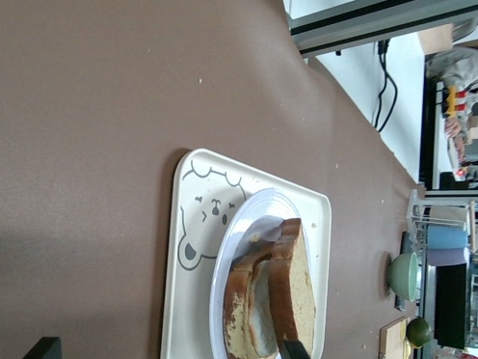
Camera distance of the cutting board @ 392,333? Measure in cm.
I'd estimate 103 centimeters.

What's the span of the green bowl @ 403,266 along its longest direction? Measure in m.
0.12 meters or so.

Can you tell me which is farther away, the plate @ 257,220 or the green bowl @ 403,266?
The green bowl is the farther one.

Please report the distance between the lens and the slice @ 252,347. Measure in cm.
34 centimeters from the camera.

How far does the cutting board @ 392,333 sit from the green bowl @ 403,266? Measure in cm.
They're about 19 centimeters apart.

